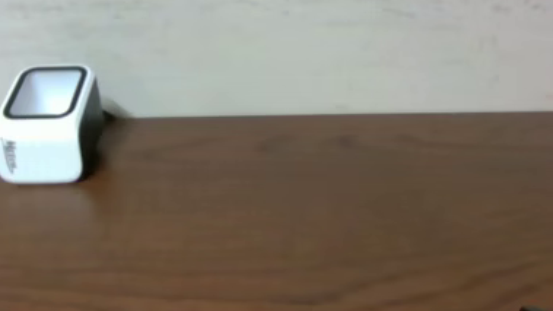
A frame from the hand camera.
Judging from the image, how far is pixel (276, 267) from pixel (165, 124)? [cm] A rough figure will do.
Answer: About 29 cm, straight-line.
Judging from the image, how far is pixel (466, 265) from pixel (401, 237)? [cm] A rough figure will do.
Answer: About 5 cm, straight-line.
Judging from the image, how far is pixel (167, 285) from pixel (50, 83)? [cm] A rough figure will do.
Answer: About 27 cm, straight-line.
By what amount is pixel (50, 83) deeper than pixel (167, 285)? [cm] A rough figure will do.
Answer: That's about 15 cm.
Along the viewing direction, how far away is pixel (401, 237)? [cm] A rough figure will do.
Answer: 39 cm.
Report the depth value at pixel (451, 208). [cm] A rough figure will do.
Answer: It's roughly 43 cm from the lens.
Does the camera see pixel (276, 267) at a greater distance than pixel (165, 124)? Return a boolean.
Answer: False
